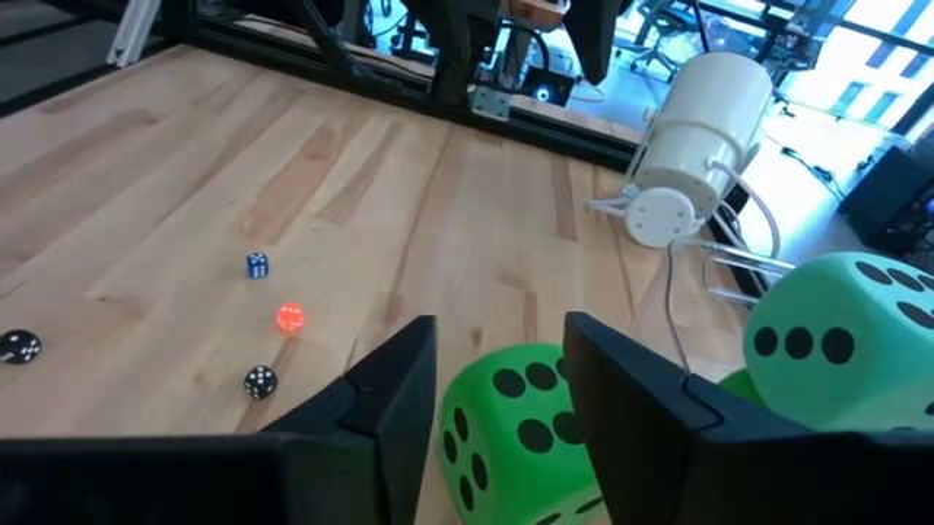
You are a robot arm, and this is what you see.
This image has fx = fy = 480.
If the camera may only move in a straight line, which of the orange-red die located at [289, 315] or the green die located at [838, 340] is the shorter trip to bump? the green die
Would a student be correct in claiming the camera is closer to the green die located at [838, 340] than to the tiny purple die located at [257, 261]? yes
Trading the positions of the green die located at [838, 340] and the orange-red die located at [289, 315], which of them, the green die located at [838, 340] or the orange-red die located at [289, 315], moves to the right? the orange-red die
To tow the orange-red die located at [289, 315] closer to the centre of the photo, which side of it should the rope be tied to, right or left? right
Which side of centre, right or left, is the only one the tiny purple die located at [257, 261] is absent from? right
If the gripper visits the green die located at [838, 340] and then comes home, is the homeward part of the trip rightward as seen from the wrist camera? no
